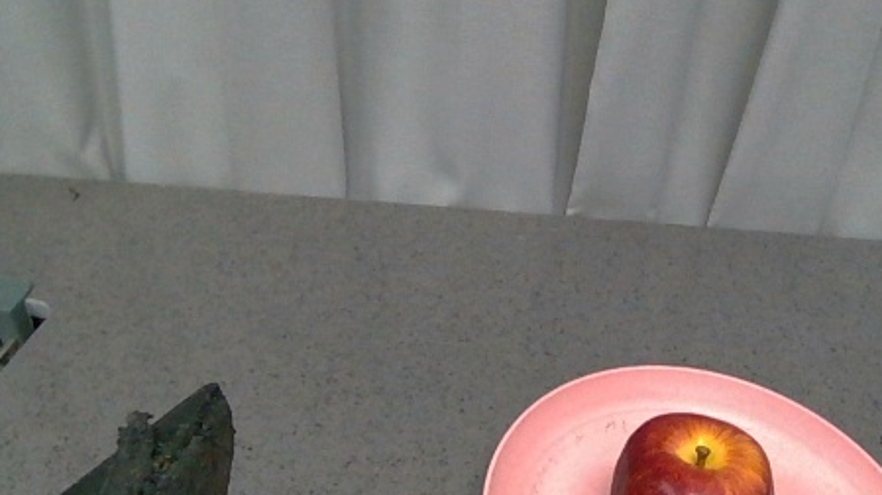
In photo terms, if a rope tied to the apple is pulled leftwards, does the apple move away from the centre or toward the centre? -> Toward the centre
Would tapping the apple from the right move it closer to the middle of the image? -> Yes
